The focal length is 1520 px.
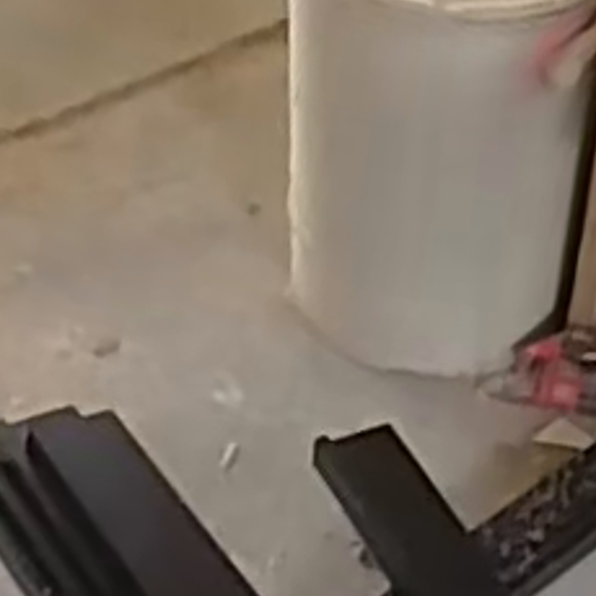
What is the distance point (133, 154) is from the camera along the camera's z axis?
1.026 metres

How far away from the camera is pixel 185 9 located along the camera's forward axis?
1.160 meters

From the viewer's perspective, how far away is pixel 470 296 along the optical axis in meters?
0.835

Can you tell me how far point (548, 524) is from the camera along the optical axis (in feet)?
2.536

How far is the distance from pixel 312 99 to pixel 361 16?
80 mm

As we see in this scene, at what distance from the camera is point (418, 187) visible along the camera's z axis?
0.785 m

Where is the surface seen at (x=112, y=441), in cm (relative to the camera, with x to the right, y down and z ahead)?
(-8.7, 6.8, 72.0)

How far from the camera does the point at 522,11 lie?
73.7 cm

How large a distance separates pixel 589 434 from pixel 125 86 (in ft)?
1.431

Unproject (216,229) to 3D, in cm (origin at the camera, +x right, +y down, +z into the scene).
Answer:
(-5.0, -4.2, 96.4)

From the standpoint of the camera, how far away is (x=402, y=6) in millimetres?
732

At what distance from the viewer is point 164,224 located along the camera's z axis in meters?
0.969

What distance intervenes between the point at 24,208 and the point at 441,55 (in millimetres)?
346

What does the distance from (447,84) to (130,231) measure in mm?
288

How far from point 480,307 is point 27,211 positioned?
0.306 m

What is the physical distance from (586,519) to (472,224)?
166 mm

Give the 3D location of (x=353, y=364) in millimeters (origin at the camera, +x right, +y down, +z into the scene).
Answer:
(32, 38, 877)

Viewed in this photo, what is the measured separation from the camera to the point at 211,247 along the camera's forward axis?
953 millimetres
